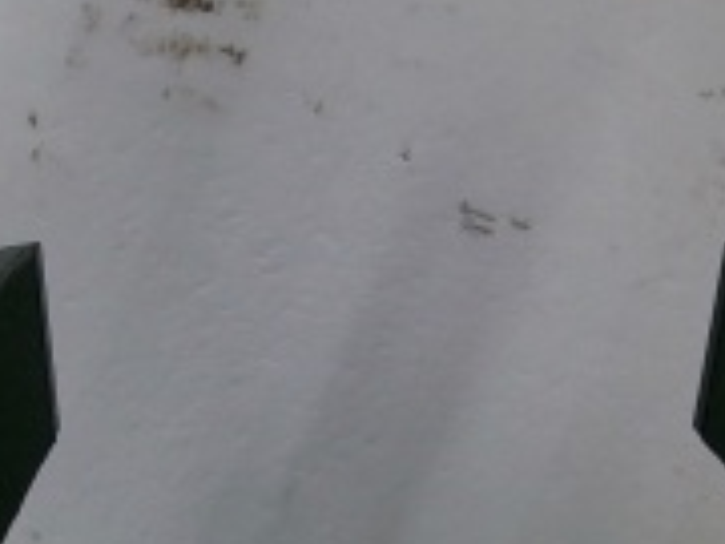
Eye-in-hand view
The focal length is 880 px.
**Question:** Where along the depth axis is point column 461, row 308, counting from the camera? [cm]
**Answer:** Its depth is about 20 cm.

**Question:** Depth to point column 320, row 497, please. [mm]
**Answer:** About 200 mm.

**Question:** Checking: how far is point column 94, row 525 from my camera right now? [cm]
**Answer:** The camera is 20 cm from point column 94, row 525.

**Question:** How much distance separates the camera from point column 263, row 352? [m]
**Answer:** 0.20 m, roughly.

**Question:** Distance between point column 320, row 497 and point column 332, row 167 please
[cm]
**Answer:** Roughly 8 cm.

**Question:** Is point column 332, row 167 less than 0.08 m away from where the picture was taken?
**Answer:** no

